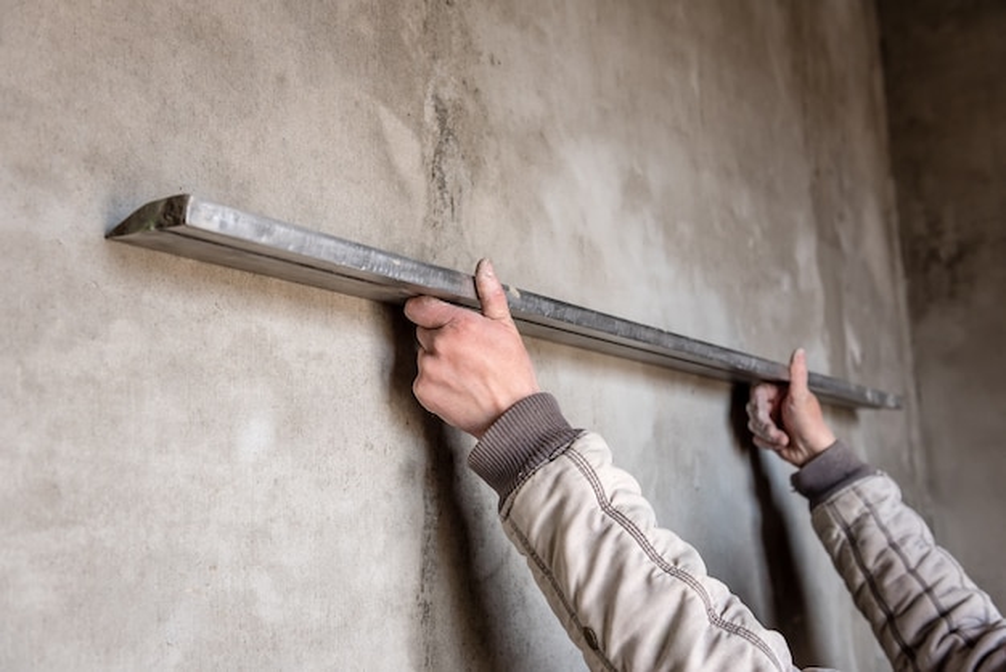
[INFO] the ribbed knit cuff at (521, 442) overall length: 0.1m
[INFO] camera-to-ribbed knit cuff at (521, 442) distance: 1.3m
